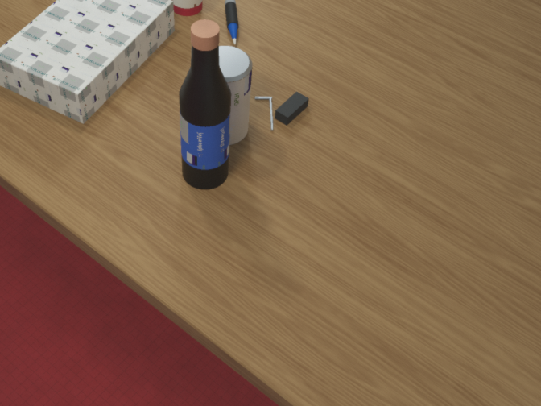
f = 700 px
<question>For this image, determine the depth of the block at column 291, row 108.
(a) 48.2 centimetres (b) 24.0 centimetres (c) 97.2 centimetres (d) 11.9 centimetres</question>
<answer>c</answer>
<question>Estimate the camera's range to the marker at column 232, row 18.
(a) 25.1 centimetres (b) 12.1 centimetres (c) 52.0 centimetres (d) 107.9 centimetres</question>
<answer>d</answer>
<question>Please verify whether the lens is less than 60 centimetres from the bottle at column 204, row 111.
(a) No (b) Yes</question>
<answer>a</answer>
